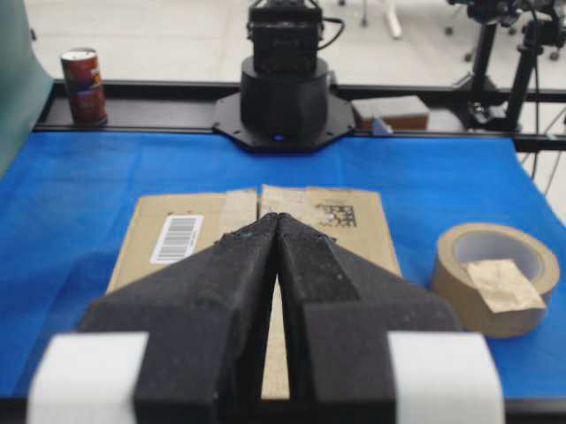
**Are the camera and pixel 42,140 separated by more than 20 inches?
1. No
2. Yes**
2

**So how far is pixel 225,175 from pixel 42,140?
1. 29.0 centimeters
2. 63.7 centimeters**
1

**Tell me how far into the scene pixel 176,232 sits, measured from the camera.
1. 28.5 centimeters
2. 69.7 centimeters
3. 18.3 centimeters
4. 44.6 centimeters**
4

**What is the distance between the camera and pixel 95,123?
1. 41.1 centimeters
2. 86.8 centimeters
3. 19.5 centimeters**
2

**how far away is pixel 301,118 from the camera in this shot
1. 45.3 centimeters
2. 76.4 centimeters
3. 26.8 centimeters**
2

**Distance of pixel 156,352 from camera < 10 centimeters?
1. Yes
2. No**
1

